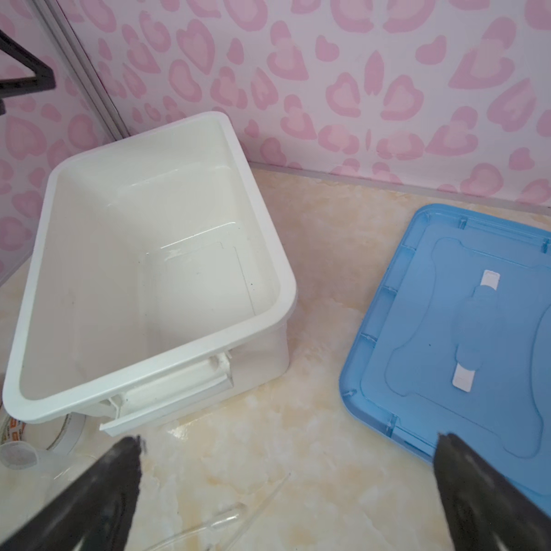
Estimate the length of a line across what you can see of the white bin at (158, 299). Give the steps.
Real size ≈ 24.3 cm
Edge pixels: (18, 322), (277, 236)
Apparent size = √((277 − 18)² + (322 − 236)²) = 273 px
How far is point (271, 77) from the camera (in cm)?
51.5
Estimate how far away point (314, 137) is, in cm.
56.3
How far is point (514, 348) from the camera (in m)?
0.357
